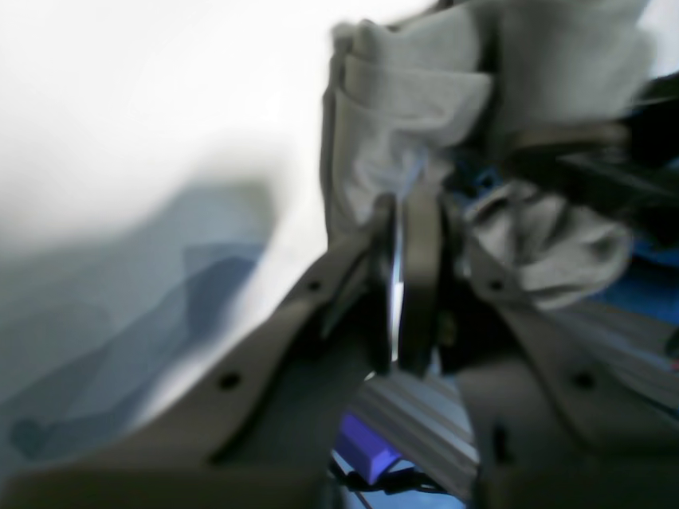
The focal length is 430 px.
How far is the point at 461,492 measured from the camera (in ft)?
1.19

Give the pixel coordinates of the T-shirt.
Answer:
[411,107]

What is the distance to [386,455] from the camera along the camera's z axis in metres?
0.42

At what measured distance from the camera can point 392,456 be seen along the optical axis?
428 mm

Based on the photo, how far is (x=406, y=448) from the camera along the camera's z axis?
1.323 feet
